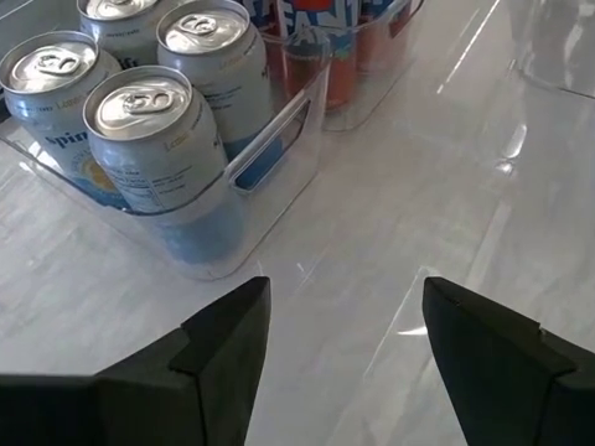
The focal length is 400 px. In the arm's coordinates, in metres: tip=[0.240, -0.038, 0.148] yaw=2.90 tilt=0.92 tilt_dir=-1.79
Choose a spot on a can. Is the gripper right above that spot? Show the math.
Can: at (56, 66)
Spot straight below the gripper: (343, 399)
Error right in the picture ~ -0.159 m
Error up in the picture ~ 0.155 m
Picture right, in the arm's axes = (cos(yaw), sin(yaw)) = (cos(2.90), sin(2.90)) = (-0.971, 0.239)
Picture up, in the arm's axes = (-sin(yaw), cos(yaw)) = (-0.239, -0.971)
Move = error right * picture right + error up * picture up = -0.159 * (-0.971, 0.239) + 0.155 * (-0.239, -0.971) = (0.117, -0.189) m
Target = tip + move = (0.240, -0.038) + (0.117, -0.189) = (0.357, -0.227) m
Length of the move = sqrt(0.117**2 + (-0.189)**2) = 0.222 m
Lined up (within 0.02 m)? 0.222 >= 0.02, so no
